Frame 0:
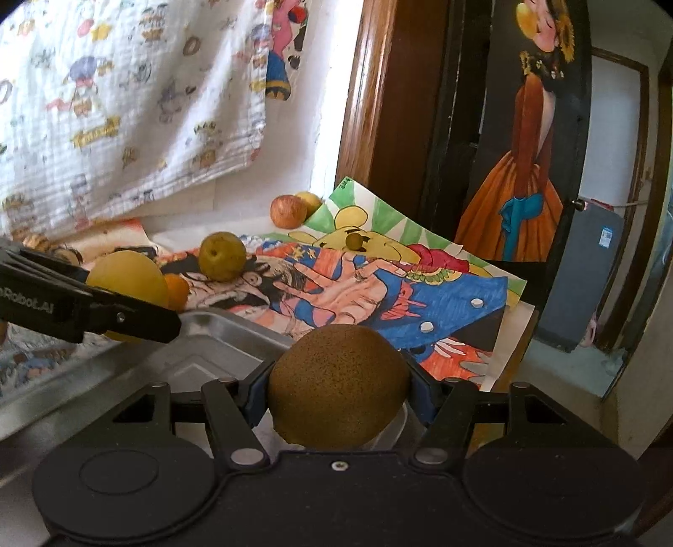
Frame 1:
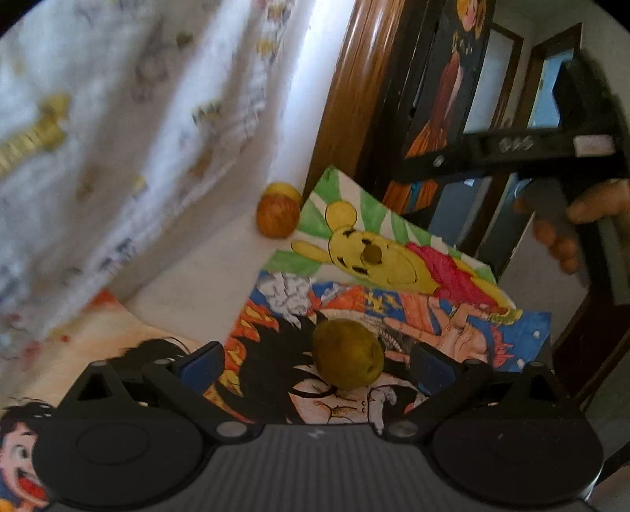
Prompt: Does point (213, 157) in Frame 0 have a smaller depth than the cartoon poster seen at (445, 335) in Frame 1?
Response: No.

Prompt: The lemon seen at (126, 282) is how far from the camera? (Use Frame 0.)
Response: 141mm.

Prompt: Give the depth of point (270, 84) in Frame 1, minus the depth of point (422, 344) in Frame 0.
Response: 106mm.

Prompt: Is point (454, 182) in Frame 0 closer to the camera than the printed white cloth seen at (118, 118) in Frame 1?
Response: No.

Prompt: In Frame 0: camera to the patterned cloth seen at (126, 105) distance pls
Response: 286mm.

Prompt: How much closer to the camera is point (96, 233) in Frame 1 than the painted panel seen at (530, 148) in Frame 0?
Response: 620mm.

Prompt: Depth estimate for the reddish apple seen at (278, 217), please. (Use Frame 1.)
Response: 384mm.

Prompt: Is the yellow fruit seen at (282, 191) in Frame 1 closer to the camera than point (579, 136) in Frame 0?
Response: Yes.

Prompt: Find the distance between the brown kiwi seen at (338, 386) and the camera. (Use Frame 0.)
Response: 103mm.

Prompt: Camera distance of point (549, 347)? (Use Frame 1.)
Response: 274mm.

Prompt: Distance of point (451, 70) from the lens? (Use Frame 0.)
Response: 575mm.

